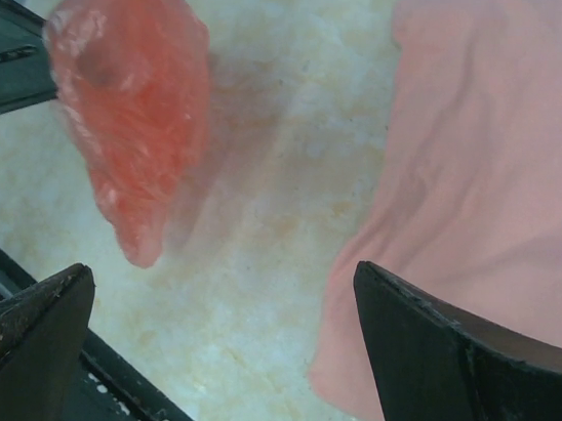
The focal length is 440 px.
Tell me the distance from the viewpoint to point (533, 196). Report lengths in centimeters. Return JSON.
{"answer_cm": 28.0}

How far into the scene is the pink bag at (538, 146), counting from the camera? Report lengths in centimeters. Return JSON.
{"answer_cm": 28.4}

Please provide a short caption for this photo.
Robot grippers above a mottled surface

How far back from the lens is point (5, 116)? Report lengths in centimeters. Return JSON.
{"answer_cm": 58.0}

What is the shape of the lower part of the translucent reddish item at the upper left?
It tapers downward to a narrow, rounded end.

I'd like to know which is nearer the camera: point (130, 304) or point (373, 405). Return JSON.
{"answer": "point (373, 405)"}

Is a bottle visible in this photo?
No, there is no bottle in view.

